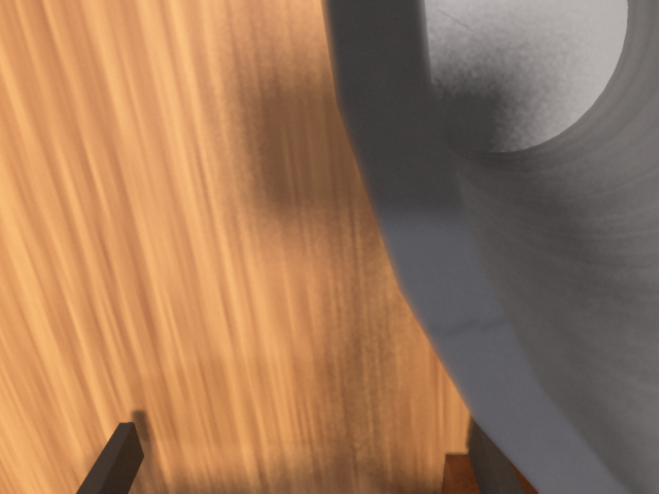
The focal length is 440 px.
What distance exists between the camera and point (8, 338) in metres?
0.130

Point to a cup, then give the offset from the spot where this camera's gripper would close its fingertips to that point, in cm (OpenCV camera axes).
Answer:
(585, 218), offset (4.9, -6.3, -6.4)

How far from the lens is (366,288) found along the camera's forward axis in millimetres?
123

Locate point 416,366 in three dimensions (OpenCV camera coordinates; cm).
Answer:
(2.6, 3.6, 13.1)

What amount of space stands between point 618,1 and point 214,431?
0.517 ft

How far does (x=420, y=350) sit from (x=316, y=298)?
3.5cm

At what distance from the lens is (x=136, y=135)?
109 millimetres

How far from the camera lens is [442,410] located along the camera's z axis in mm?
137

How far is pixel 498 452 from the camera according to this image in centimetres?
12.0

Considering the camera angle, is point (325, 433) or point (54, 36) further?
point (325, 433)

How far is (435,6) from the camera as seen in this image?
9.4cm

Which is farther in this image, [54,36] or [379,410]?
[379,410]

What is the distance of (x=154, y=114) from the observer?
107 millimetres

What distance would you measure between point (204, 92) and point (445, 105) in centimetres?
5.7

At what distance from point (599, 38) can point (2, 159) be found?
0.146m

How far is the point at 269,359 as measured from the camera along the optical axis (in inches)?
5.17

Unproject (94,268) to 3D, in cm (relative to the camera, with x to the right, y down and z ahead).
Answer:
(-6.6, 0.6, 12.2)
